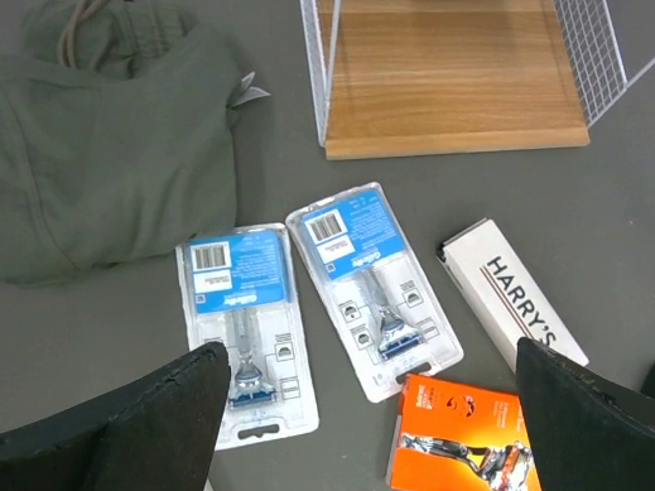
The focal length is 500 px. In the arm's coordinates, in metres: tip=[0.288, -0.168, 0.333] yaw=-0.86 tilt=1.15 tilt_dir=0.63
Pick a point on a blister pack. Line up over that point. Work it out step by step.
Blister pack: at (395, 332)
Spot straight below the gripper: (319, 400)
Error right in the image ≈ 0.068 m
Error up in the image ≈ 0.063 m
Image right, in the arm's axes = (cos(yaw), sin(yaw)) = (cos(-0.86), sin(-0.86)) = (0.652, -0.758)
Image up, in the arm's axes = (-sin(yaw), cos(yaw)) = (0.758, 0.652)
Move = error right × image right + error up × image up = 0.068 × (0.652, -0.758) + 0.063 × (0.758, 0.652) = (0.092, -0.010) m
New position = tip + move = (0.288, -0.168) + (0.092, -0.010) = (0.380, -0.178) m
Distance to move = √(0.092² + (-0.010)²) = 0.093 m
Lined up before the move (within 0.02 m)? 0.093 ≥ 0.02, so no
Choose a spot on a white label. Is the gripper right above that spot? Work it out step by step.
White label: at (216, 280)
Spot straight below the gripper: (319, 400)
Error right in the image ≈ -0.096 m
Error up in the image ≈ 0.104 m
Image right, in the arm's axes = (cos(yaw), sin(yaw)) = (cos(-0.86), sin(-0.86)) = (0.652, -0.758)
Image up, in the arm's axes = (-sin(yaw), cos(yaw)) = (0.758, 0.652)
Move = error right × image right + error up × image up = -0.096 × (0.652, -0.758) + 0.104 × (0.758, 0.652) = (0.016, 0.141) m
New position = tip + move = (0.288, -0.168) + (0.016, 0.141) = (0.304, -0.027) m
Distance to move = √(0.016² + 0.141²) = 0.142 m
Lined up (within 0.02 m)? 0.142 ≥ 0.02, so no
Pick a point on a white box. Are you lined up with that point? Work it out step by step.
White box: at (485, 268)
Spot straight below the gripper: (319, 400)
Error right in the image ≈ 0.150 m
Error up in the image ≈ 0.121 m
Image right, in the arm's axes = (cos(yaw), sin(yaw)) = (cos(-0.86), sin(-0.86)) = (0.652, -0.758)
Image up, in the arm's axes = (-sin(yaw), cos(yaw)) = (0.758, 0.652)
Move = error right × image right + error up × image up = 0.150 × (0.652, -0.758) + 0.121 × (0.758, 0.652) = (0.190, -0.035) m
New position = tip + move = (0.288, -0.168) + (0.190, -0.035) = (0.478, -0.203) m
Distance to move = √(0.190² + (-0.035)²) = 0.193 m
Lined up (within 0.02 m)? 0.193 ≥ 0.02, so no
